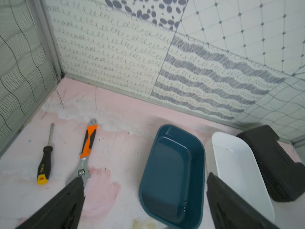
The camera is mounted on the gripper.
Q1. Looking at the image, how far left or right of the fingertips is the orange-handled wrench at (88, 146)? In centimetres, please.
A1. left: 16.9cm

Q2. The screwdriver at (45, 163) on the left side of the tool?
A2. yep

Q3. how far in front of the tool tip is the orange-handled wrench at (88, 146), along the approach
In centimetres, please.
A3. 23.0cm

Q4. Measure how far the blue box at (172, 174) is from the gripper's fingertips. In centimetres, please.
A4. 34.3cm

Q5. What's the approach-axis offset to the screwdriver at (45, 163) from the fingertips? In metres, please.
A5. 0.169m

